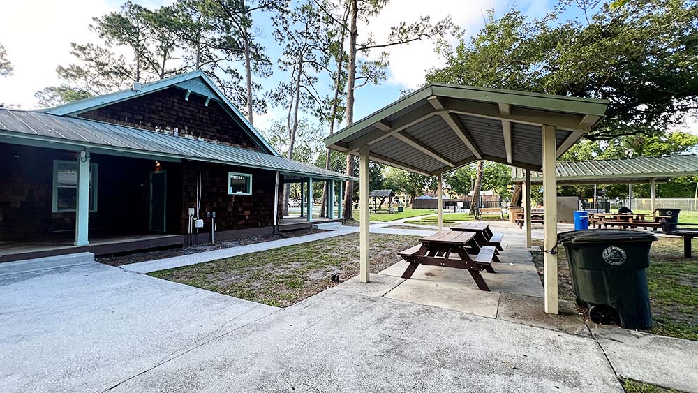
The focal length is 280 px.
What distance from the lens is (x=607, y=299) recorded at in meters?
2.89

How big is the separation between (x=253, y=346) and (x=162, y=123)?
31.3 ft

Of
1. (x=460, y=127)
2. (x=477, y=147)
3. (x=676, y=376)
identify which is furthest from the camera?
(x=477, y=147)

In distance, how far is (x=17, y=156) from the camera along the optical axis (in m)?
6.88

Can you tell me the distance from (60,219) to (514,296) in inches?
434

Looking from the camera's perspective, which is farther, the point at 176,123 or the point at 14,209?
the point at 176,123

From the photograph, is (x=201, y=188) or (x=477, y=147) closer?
(x=477, y=147)

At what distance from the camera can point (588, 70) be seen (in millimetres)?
10227

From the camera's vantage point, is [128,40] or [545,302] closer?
[545,302]

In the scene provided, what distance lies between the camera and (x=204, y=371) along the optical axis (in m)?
2.17

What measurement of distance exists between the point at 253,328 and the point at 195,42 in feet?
62.6

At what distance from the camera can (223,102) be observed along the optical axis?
35.8 feet

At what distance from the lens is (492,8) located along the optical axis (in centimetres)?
1608

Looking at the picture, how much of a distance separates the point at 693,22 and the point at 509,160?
9.64 meters

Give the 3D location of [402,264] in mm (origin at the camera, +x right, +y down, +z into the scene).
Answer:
(1138, 1443, 5926)

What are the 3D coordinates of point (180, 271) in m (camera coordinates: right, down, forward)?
(-3.24, 1.45, 5.35)

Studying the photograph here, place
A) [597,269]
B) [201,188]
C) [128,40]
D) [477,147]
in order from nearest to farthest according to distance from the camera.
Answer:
1. [597,269]
2. [477,147]
3. [201,188]
4. [128,40]

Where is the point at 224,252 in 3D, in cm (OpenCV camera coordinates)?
(-329, 147, 734)

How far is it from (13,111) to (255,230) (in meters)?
6.54

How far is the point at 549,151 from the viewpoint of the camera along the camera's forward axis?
10.6ft

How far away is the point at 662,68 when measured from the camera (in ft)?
32.7

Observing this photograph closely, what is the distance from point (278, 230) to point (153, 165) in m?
4.74

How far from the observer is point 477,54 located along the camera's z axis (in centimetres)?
1355
